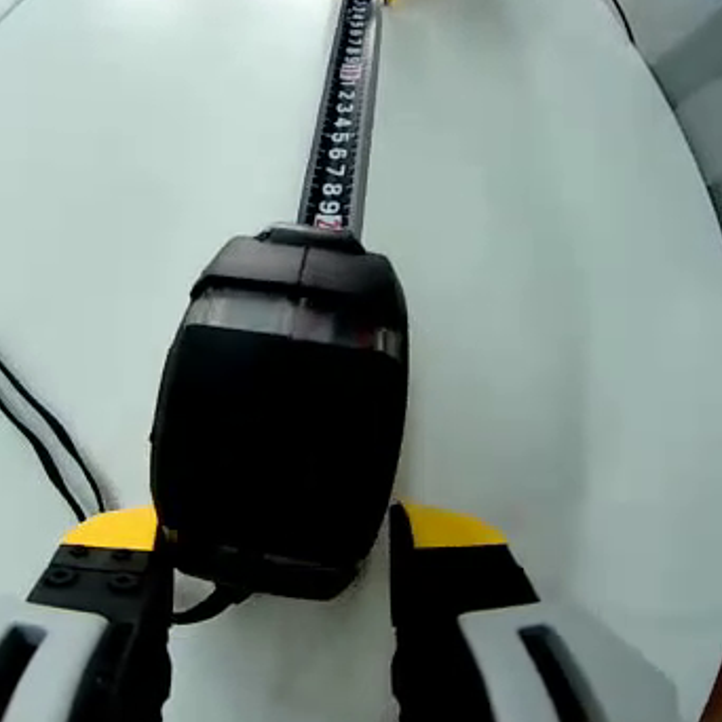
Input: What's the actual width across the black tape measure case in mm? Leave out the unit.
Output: 40
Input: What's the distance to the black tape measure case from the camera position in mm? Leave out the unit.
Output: 69
